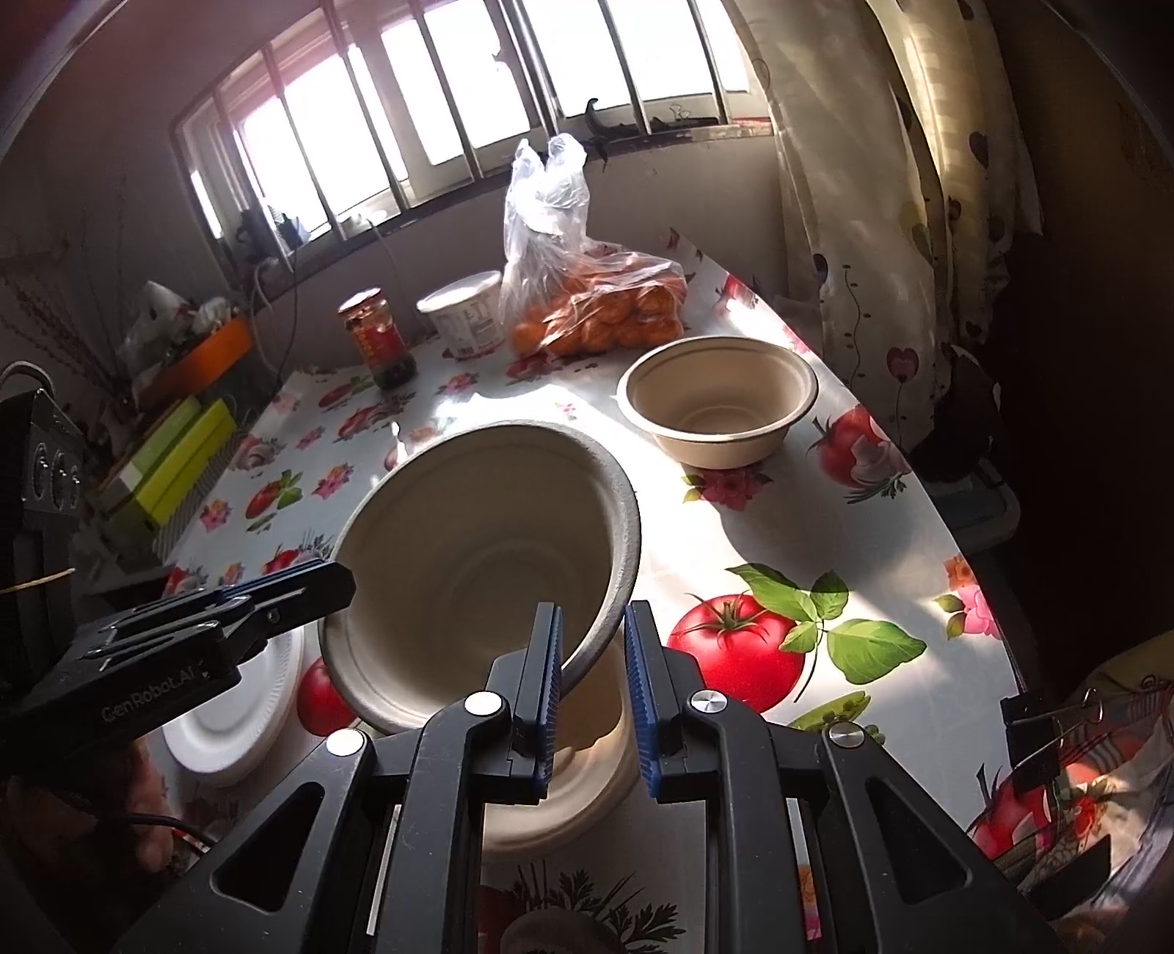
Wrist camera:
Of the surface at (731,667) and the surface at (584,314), the surface at (731,667) is lower.
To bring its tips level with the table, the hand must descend four inches.
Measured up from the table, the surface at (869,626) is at zero inches.
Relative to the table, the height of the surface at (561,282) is three inches.
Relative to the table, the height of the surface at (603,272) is three inches.
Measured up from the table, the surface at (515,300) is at three inches.
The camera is eight inches above the table.
